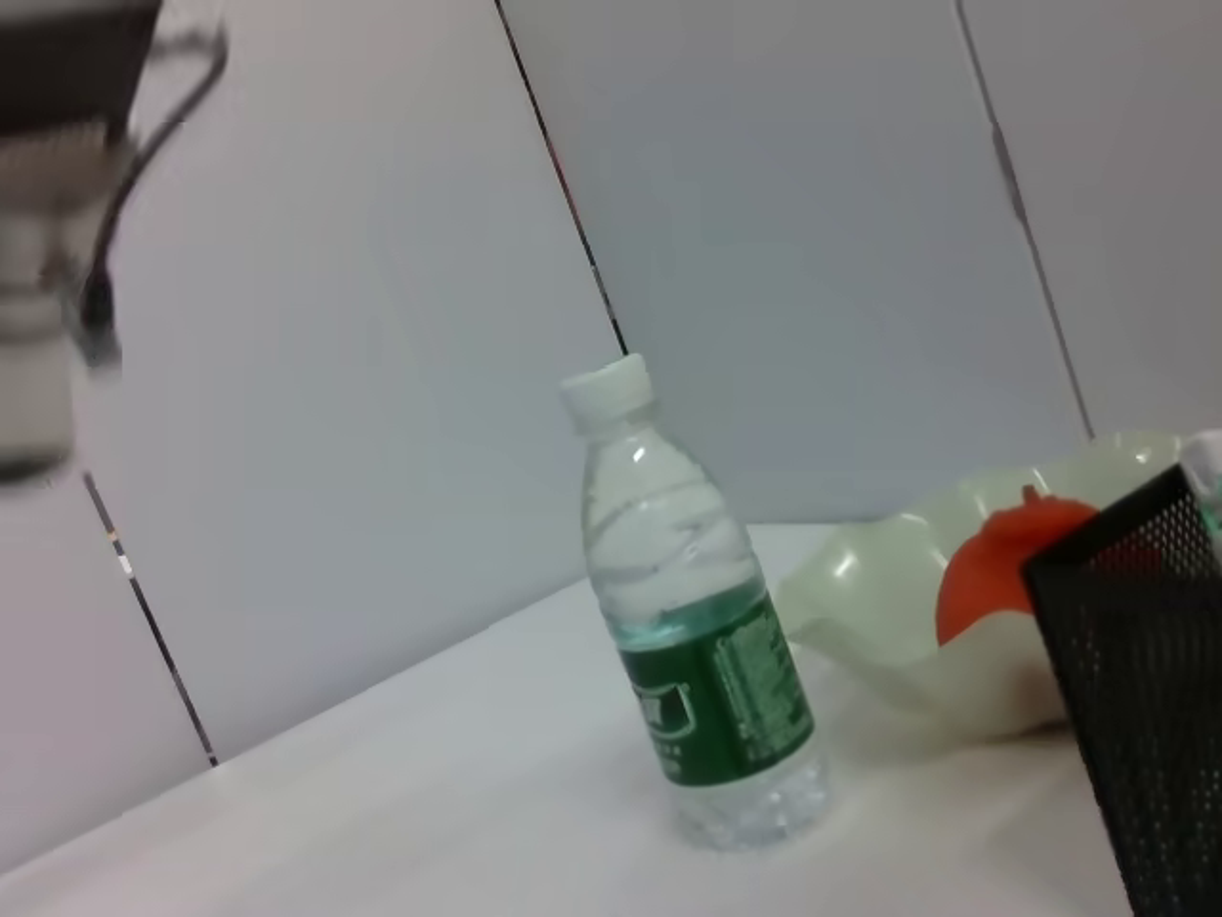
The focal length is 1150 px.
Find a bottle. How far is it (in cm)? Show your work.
Pixel: (676, 581)
Edge pixels: (601, 370), (773, 842)
Apparent size = sqrt((773 - 601)**2 + (842 - 370)**2) = 502 px
Actual size ~ 18.1 cm
Distance = focal length * actual size / apparent size = 1150 * 18.1 / 502 = 41.5 cm
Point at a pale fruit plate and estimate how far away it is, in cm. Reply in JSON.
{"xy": [860, 602], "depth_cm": 53.4}
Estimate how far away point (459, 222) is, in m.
0.900
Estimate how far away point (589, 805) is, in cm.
51.3
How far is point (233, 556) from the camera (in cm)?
82.6
